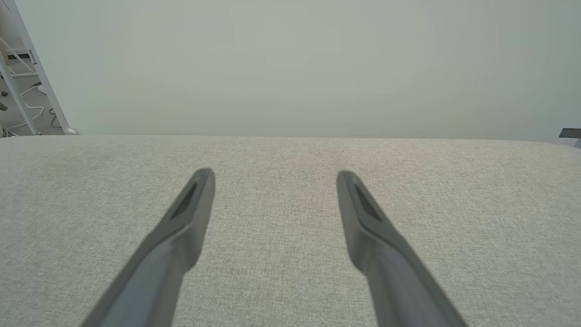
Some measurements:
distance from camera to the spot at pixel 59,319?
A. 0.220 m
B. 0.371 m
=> A
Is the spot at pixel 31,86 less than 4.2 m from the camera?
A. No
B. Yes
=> B
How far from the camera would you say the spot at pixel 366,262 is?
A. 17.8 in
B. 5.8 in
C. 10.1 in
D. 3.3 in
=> D
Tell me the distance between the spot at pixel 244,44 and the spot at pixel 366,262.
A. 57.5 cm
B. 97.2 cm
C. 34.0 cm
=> A
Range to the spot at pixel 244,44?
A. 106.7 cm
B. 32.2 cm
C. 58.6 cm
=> C
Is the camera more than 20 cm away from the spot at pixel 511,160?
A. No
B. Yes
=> B
